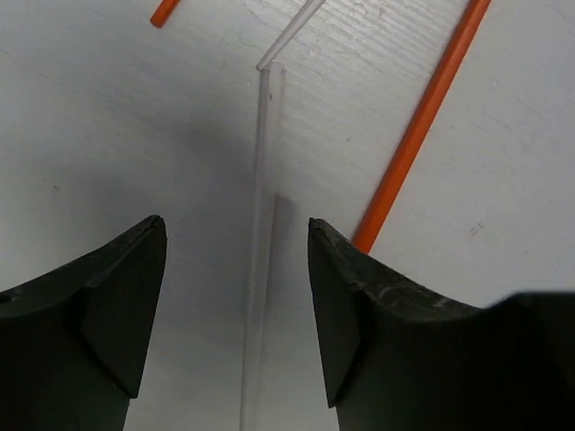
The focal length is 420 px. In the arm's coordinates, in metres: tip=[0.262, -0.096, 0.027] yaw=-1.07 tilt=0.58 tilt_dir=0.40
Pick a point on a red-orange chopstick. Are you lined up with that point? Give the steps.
Red-orange chopstick: at (387, 191)
Spot straight below the gripper: (234, 206)
Offset right in the image ≈ 0.060 m
Offset up in the image ≈ 0.007 m
Image right, in the arm's axes = (cos(yaw), sin(yaw)) = (cos(-1.07), sin(-1.07)) = (0.480, -0.877)
Image up, in the arm's axes = (-sin(yaw), cos(yaw)) = (0.877, 0.480)
Move = offset right × image right + offset up × image up = 0.060 × (0.480, -0.877) + 0.007 × (0.877, 0.480) = (0.035, -0.049) m
Target = tip + move = (0.262, -0.096) + (0.035, -0.049) = (0.297, -0.145) m
Length of the move = √(0.035² + (-0.049)²) = 0.060 m
Lined up (within 0.02 m)? 0.060 ≥ 0.02, so no
